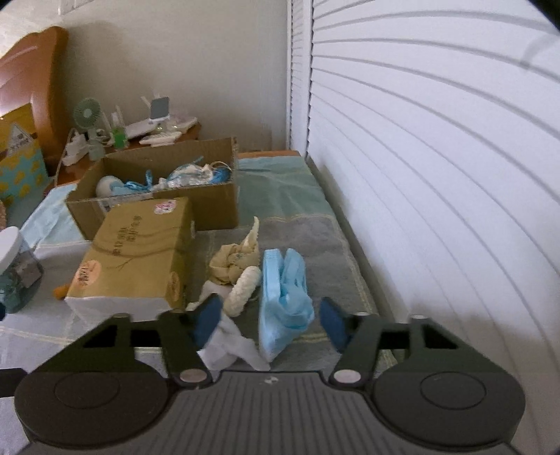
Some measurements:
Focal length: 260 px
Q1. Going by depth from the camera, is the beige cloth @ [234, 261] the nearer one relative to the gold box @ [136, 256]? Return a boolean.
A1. false

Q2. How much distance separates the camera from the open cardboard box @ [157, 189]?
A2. 286 millimetres

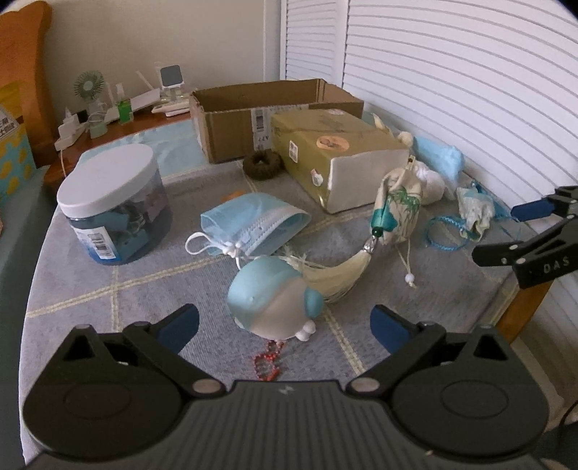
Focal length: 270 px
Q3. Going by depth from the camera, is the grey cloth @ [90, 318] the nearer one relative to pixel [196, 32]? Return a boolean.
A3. true

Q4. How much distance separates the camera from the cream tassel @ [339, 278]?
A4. 182 millimetres

